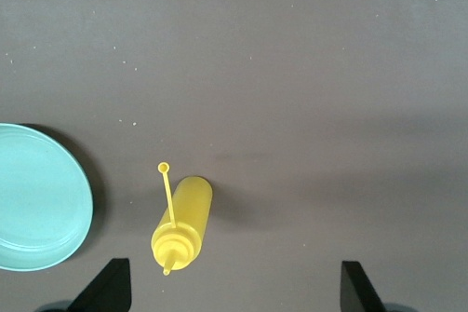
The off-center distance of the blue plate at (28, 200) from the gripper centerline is 296 mm to the left.
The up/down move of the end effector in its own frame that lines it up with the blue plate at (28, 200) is 60 mm down.
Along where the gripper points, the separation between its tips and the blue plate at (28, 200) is 305 mm.
